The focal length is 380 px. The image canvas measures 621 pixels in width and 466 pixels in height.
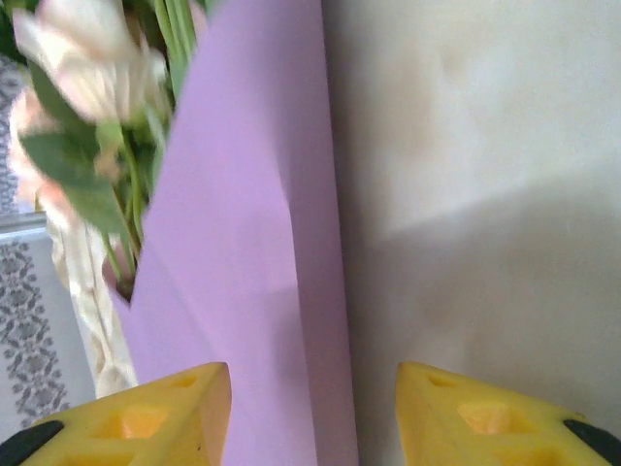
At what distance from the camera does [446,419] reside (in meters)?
0.064

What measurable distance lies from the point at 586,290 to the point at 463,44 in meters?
0.057

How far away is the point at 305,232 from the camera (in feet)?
0.326

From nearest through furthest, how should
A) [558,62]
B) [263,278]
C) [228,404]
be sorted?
[558,62], [228,404], [263,278]

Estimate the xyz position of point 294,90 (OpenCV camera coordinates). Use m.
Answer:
(-0.004, -0.036, 0.093)

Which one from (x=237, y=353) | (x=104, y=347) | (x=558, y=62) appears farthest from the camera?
(x=104, y=347)

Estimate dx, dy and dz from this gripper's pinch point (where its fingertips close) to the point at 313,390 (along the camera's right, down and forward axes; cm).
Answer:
(0.0, 0.8, 1.5)

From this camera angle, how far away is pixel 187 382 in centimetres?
8.0

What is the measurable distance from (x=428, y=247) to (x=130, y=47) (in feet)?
0.460

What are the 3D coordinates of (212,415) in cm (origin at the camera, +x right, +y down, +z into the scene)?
(-2.0, 3.7, 7.8)

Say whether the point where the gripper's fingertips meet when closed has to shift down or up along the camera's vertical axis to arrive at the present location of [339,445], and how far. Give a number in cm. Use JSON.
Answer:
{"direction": "down", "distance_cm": 2.8}

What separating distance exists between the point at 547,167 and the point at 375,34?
0.054 metres

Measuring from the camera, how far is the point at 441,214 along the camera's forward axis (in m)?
0.094

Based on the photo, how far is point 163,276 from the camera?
0.175m

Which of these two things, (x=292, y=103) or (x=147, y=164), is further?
(x=147, y=164)

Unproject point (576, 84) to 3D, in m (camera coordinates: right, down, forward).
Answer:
(0.048, -0.028, 0.068)

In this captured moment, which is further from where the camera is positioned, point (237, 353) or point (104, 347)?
point (104, 347)

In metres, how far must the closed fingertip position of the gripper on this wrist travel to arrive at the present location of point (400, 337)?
0.032

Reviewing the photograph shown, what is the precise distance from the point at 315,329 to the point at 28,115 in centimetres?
17.7

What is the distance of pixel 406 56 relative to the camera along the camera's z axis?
0.093 meters

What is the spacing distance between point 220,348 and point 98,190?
0.109 metres

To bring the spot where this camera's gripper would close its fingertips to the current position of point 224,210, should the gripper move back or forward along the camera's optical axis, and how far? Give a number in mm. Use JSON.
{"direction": "forward", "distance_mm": 26}

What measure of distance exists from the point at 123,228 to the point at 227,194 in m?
0.120

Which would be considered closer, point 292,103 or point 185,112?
point 292,103

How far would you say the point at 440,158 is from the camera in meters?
0.091

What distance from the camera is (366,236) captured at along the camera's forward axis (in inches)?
4.48

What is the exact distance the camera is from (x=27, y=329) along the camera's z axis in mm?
667
